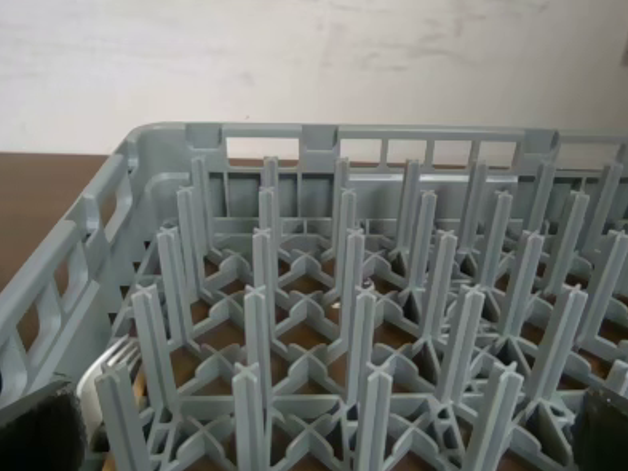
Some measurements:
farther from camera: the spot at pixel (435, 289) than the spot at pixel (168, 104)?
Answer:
No
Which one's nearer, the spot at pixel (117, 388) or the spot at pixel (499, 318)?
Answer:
The spot at pixel (117, 388)
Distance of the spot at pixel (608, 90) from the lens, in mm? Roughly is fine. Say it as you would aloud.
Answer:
Five hundred eighty-six millimetres
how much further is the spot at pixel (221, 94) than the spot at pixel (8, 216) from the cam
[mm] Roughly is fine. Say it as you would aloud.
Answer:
Ninety-two millimetres
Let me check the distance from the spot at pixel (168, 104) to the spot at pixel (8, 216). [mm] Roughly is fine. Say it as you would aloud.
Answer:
Two hundred seven millimetres
